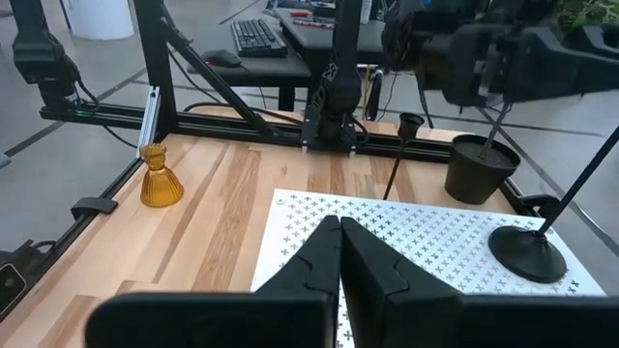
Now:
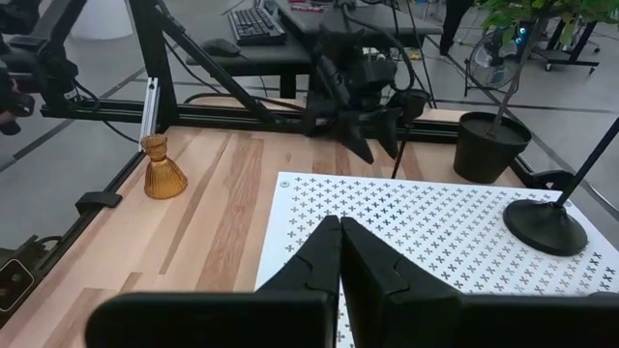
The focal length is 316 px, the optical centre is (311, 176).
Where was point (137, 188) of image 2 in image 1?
[134, 196]
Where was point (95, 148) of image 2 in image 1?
[90, 148]
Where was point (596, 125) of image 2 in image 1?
[585, 147]
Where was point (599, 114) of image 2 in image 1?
[588, 137]
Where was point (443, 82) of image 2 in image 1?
[438, 98]
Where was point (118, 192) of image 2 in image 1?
[114, 199]
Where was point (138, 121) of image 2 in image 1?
[138, 128]
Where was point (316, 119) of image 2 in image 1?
[313, 133]
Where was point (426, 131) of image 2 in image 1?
[419, 150]
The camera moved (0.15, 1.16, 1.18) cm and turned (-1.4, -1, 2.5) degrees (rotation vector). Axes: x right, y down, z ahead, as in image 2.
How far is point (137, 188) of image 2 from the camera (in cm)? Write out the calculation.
In image 1: (134, 196)
Lens distortion: small
Corrected for the turn = (134, 196) rotated by (1.4, 1, -2.5) degrees = (142, 196)
Parallax in y = 196 - 188 = 8 px, too small to triangulate
Depth by eye ≈ 52.2 cm
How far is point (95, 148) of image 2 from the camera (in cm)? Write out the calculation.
In image 1: (90, 148)
Lens distortion: small
Corrected for the turn = (90, 148) rotated by (1.4, 1, -2.5) degrees = (97, 150)
Parallax in x = 97 - 95 = 2 px, too small to triangulate
Depth by eye ≈ 220.0 cm
